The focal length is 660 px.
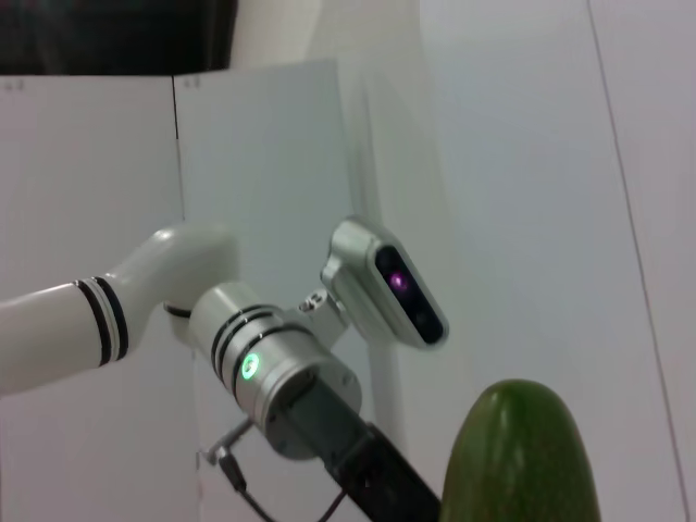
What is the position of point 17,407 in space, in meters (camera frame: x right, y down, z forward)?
(-0.627, 0.269, 1.236)

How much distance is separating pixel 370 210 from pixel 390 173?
131mm

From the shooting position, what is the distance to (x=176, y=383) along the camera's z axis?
4.165 ft

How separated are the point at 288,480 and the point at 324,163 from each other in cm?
60.0

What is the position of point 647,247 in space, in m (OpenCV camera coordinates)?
(0.238, -0.012, 0.541)

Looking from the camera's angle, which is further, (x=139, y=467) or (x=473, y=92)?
(x=139, y=467)

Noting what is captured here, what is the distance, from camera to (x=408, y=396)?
106.6 cm

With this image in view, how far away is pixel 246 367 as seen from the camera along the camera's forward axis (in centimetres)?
34.5

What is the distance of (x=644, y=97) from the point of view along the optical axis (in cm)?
53.5

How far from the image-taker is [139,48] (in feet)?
10.35

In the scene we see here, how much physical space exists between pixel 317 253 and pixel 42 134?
1.838ft

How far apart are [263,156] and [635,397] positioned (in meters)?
0.90

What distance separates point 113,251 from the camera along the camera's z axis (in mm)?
1233

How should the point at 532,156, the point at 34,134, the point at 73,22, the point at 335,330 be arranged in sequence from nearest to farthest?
the point at 335,330
the point at 532,156
the point at 34,134
the point at 73,22

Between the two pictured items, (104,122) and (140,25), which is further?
(140,25)

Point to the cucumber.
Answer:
[520,455]

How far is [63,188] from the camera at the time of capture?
4.053ft

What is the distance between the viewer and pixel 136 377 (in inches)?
49.76
